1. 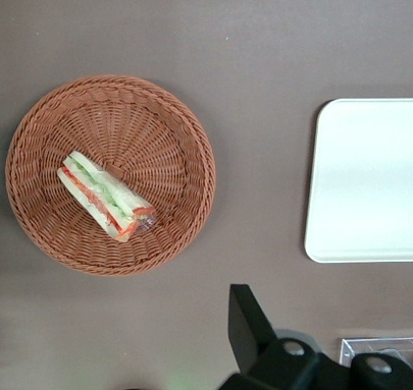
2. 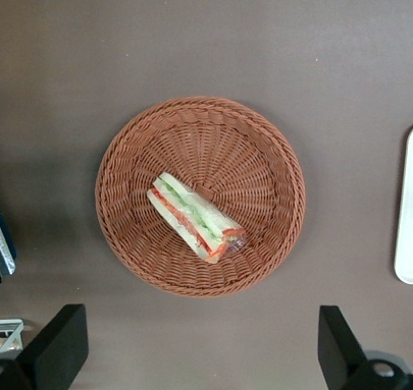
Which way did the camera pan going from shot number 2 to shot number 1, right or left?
right
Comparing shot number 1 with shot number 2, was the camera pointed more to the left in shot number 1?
no
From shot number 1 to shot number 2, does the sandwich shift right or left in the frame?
right
